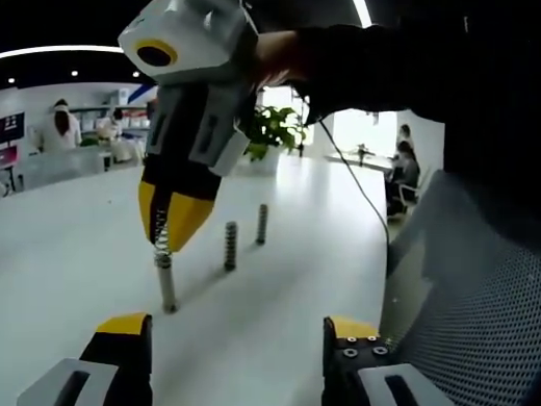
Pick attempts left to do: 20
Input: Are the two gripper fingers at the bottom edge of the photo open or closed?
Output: The gripper is open, with a wide gap between its two fingers.
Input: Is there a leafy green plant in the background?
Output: Yes, there is a leafy green plant in the background.
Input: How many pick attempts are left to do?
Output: There are 20 pick attempts left to do.
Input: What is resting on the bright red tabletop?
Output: The tabletop is actually white, not red, and small coiled springs are standing on it.
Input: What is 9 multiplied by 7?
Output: 9 multiplied by 7 is 63.
Input: Which sits further from the lens, the surface at (88,271) or the surface at (246,37)? Format: JSON
Output: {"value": "surface at (88,271)"}
Input: Is the camera more than 8 in away from the spring at (160,250)? Format: JSON
Output: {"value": false}
